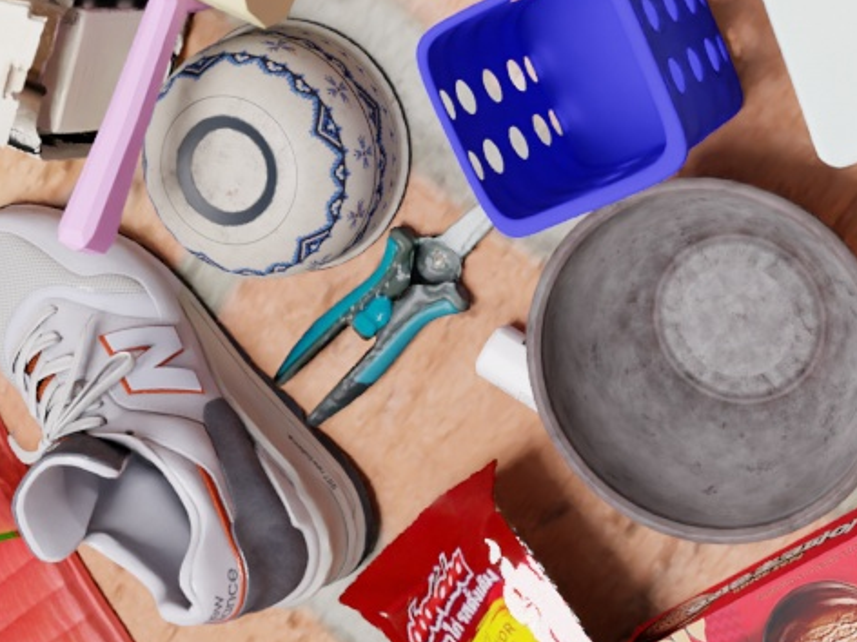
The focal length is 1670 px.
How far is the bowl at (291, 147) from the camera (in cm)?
72.0
